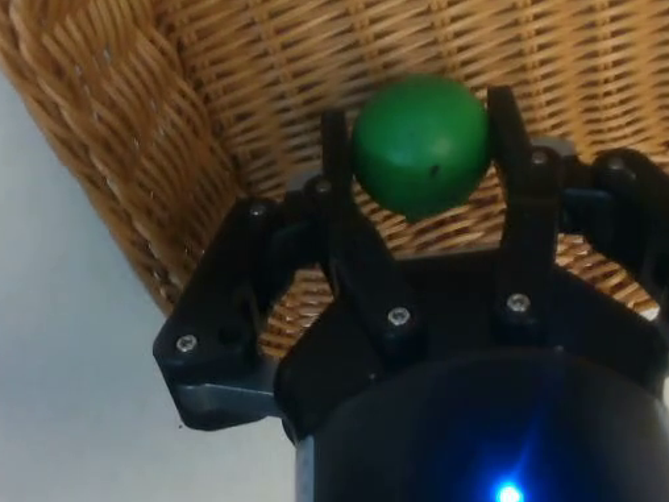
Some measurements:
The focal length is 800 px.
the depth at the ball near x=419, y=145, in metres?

The distance from the camera to the ball near x=419, y=145 comes out to 0.209m.

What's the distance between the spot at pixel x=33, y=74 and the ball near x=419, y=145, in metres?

The direct distance between the spot at pixel x=33, y=74 and the ball near x=419, y=145 works out to 0.104m.

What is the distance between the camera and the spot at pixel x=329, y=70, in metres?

The camera is separated from the spot at pixel x=329, y=70 by 0.271m.

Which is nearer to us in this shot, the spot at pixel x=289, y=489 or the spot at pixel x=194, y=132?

Looking at the spot at pixel x=289, y=489 and the spot at pixel x=194, y=132, the camera sits closer to the spot at pixel x=194, y=132.

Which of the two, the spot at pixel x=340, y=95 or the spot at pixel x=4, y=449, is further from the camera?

Comparing the spot at pixel x=340, y=95 with the spot at pixel x=4, y=449, the object at greater depth is the spot at pixel x=4, y=449.

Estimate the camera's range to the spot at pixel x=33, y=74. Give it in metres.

The depth of the spot at pixel x=33, y=74 is 0.212m.

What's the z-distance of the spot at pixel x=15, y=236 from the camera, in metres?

Seen from the camera, the spot at pixel x=15, y=236 lies at a depth of 0.324m.

